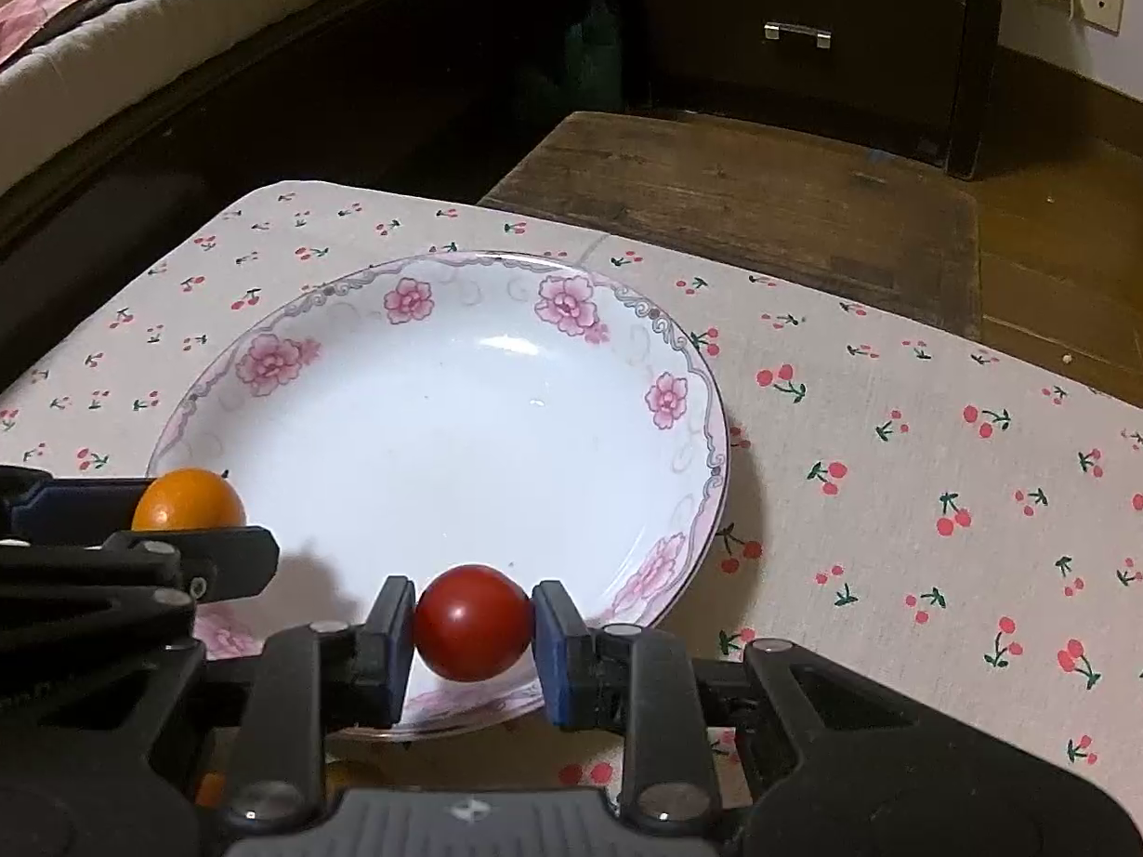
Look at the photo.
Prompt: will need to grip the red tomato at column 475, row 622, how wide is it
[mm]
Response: Around 24 mm

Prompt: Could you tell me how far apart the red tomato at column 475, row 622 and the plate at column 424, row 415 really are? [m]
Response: Around 0.128 m

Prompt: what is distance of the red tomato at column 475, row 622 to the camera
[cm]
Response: Around 13.1 cm

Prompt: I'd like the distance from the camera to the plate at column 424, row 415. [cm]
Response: Around 25.1 cm

